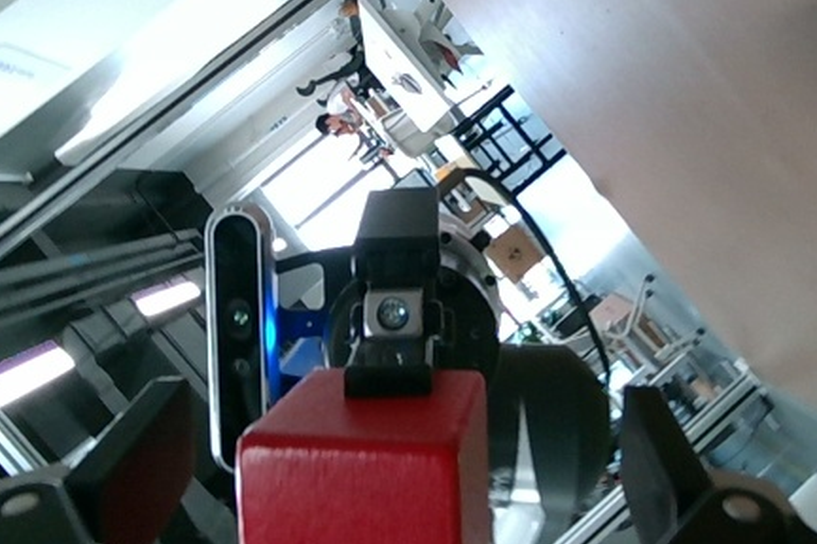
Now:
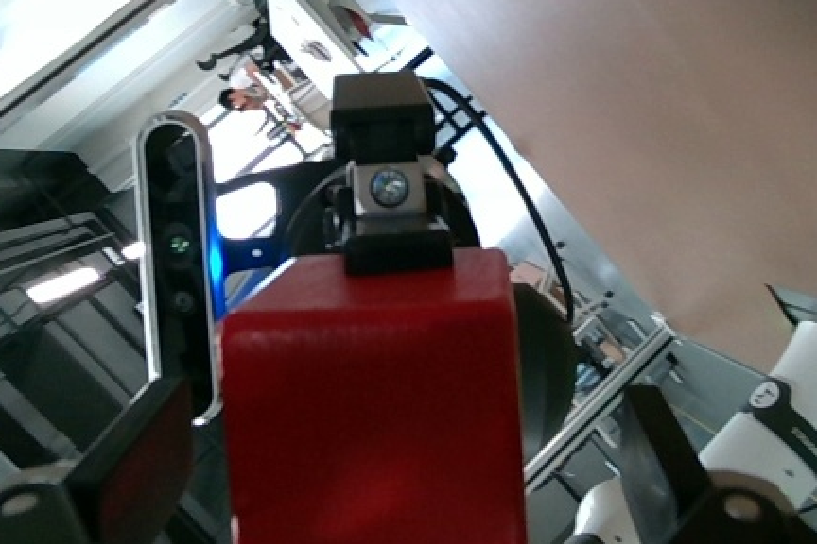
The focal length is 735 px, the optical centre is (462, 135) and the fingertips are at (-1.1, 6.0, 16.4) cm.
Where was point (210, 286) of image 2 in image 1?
[265, 356]
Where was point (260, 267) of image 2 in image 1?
[309, 336]
